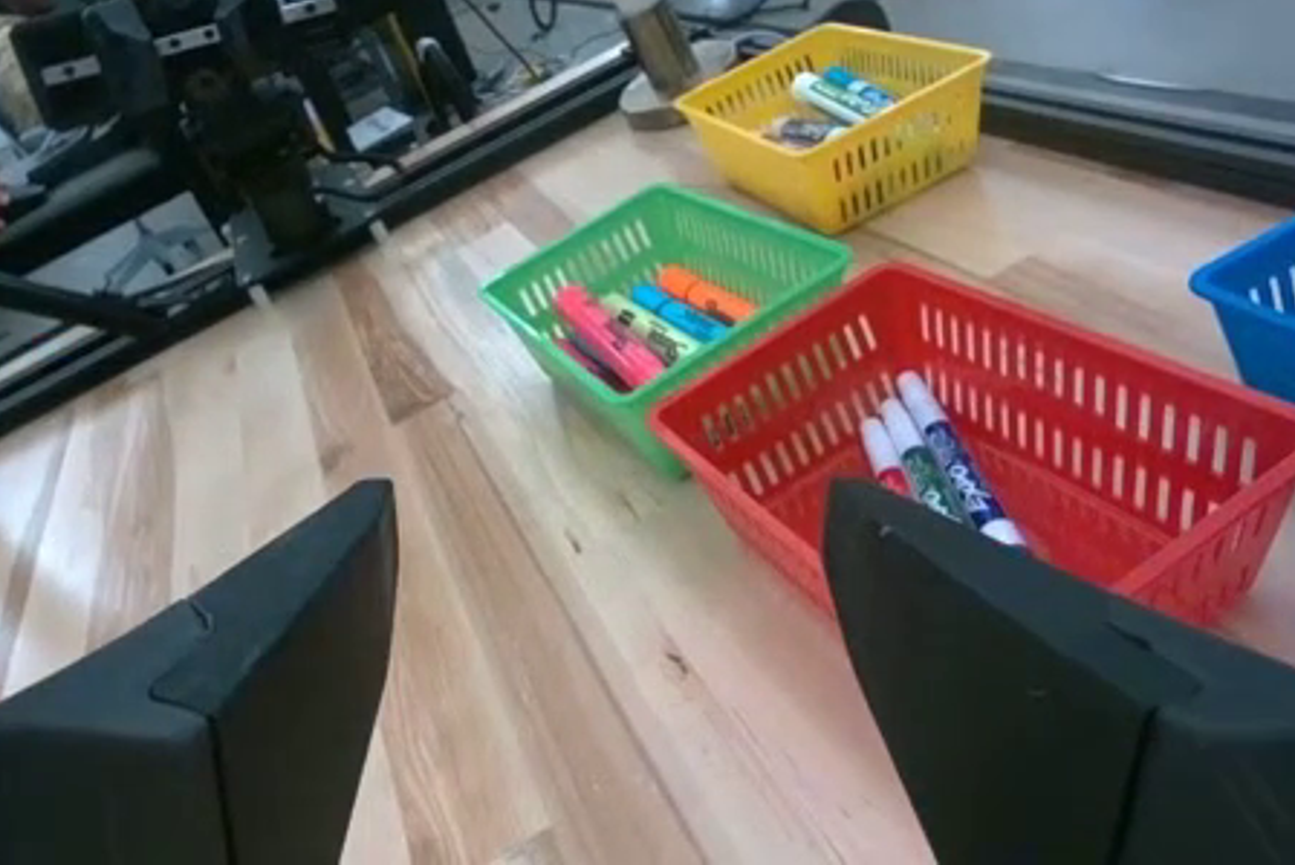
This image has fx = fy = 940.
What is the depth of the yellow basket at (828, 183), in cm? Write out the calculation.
Actual span ≈ 14.5 cm
Edges: (730, 178), (981, 52)
Span in the image = √((981 - 730)² + (178 - 52)²) = 281 px
Distance = focal length × actual span / span in the image = 940 × 14.5 / 281 = 48.5 cm
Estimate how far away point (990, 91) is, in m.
0.508
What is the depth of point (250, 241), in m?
0.774
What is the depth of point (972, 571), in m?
0.078
